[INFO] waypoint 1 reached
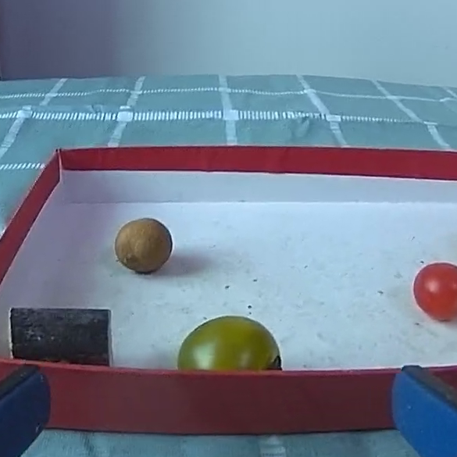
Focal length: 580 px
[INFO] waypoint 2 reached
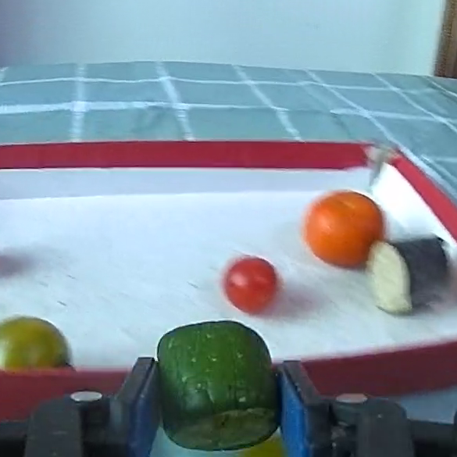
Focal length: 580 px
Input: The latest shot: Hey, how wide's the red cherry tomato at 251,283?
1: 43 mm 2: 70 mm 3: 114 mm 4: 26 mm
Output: 4: 26 mm
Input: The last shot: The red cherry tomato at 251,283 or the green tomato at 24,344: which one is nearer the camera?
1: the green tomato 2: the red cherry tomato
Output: 1: the green tomato
